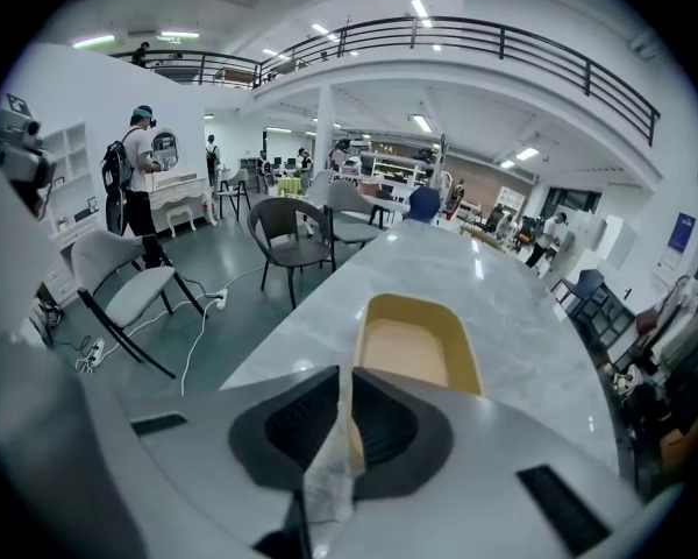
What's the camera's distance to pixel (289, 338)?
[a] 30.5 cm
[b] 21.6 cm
b

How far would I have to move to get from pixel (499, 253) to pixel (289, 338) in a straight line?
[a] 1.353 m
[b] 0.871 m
b

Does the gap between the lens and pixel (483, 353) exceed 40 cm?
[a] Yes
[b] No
b

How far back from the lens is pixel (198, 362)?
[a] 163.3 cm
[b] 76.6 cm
b

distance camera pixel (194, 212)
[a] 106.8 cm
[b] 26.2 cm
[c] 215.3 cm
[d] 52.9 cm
c

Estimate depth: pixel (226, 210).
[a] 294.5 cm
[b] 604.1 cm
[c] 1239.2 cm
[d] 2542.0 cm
a

